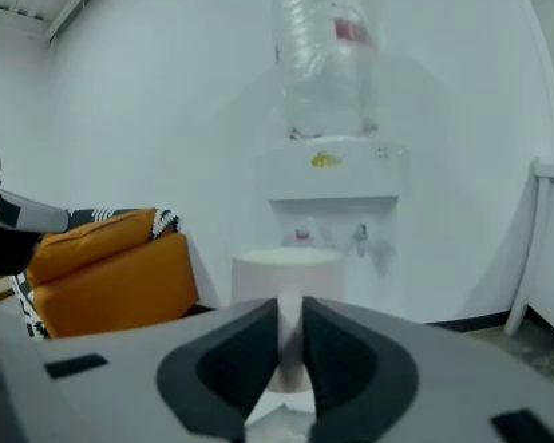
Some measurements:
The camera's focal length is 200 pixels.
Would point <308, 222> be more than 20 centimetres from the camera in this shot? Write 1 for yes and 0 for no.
1
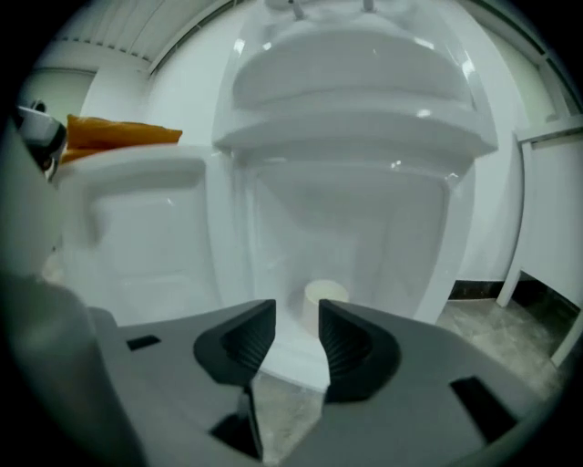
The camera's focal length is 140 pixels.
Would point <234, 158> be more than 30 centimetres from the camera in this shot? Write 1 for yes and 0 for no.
0
